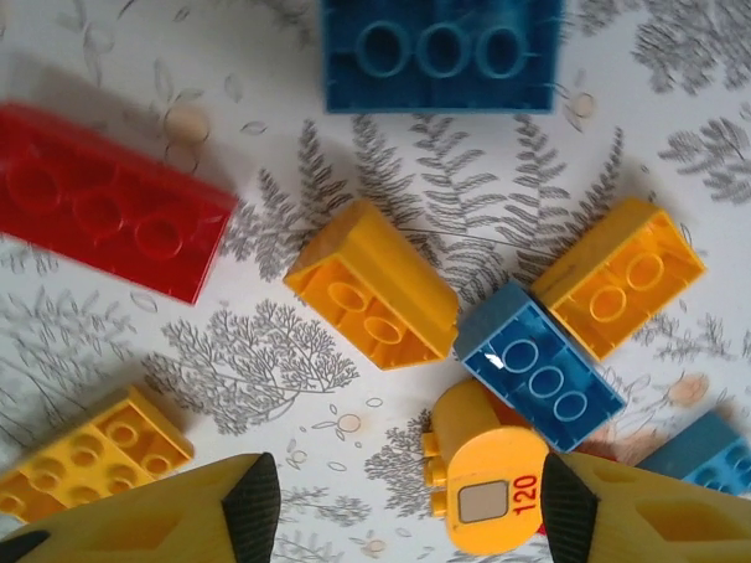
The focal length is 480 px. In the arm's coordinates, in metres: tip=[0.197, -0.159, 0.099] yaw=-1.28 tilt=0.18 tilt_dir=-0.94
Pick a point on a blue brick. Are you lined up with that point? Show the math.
Blue brick: pixel (511, 346)
Going straight down, the gripper lands at: (370, 326)
Error right in the picture: about 0.049 m
Error up in the picture: about -0.013 m
Picture right, in the arm's axes = (cos(yaw), sin(yaw)) = (cos(-1.28), sin(-1.28)) = (0.287, -0.958)
Picture up, in the arm's axes = (-sin(yaw), cos(yaw)) = (0.958, 0.287)
Move = error right * picture right + error up * picture up = 0.049 * (0.287, -0.958) + (-0.013) * (0.958, 0.287) = (0.002, -0.051) m
Goal = tip + move = (0.197, -0.159) + (0.002, -0.051) = (0.199, -0.210) m
Distance to move = sqrt(0.002^2 + (-0.051)^2) = 0.051 m
Lined up (within 0.02 m)? 0.051 >= 0.02, so no
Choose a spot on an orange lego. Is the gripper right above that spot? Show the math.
Orange lego: pixel (360, 273)
Going straight down, the gripper lands at: (370, 326)
Error right in the picture: about -0.003 m
Error up in the picture: about 0.024 m
Picture right, in the arm's axes = (cos(yaw), sin(yaw)) = (cos(-1.28), sin(-1.28)) = (0.287, -0.958)
Picture up, in the arm's axes = (-sin(yaw), cos(yaw)) = (0.958, 0.287)
Move = error right * picture right + error up * picture up = -0.003 * (0.287, -0.958) + 0.024 * (0.958, 0.287) = (0.022, 0.010) m
Goal = tip + move = (0.197, -0.159) + (0.022, 0.010) = (0.219, -0.149) m
Distance to move = sqrt(0.022^2 + 0.010^2) = 0.024 m
Lined up (within 0.02 m)? 0.024 >= 0.02, so no
